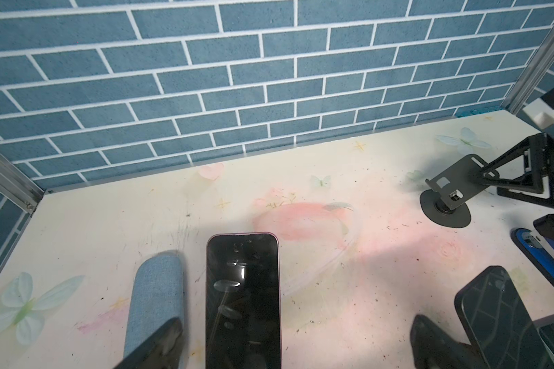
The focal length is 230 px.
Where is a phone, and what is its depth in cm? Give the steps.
Position in the image: (243, 295)
Edge pixels: (205, 305), (279, 305)
Size in the image = 279 - 205 = 74 px
Physical size ~ 7.0 cm
Distance from the camera = focal length * physical size / size in the image = 230 * 7.0 / 74 = 21.8 cm
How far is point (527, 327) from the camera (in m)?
0.207
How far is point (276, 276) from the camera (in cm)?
22.5
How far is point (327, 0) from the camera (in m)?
0.381
